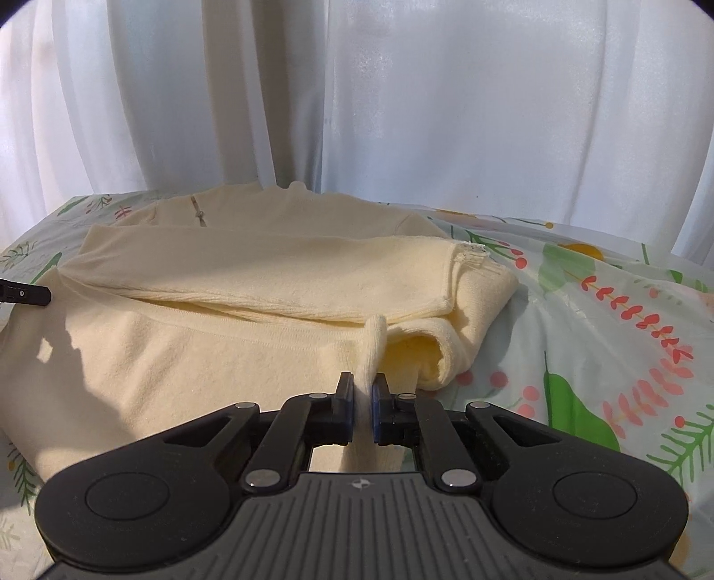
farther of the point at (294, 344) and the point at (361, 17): point at (361, 17)
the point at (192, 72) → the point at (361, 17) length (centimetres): 24
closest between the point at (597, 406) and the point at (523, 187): point at (597, 406)
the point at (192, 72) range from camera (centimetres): 33
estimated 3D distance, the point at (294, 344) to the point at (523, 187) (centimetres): 35
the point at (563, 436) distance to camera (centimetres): 6
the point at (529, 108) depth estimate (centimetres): 30
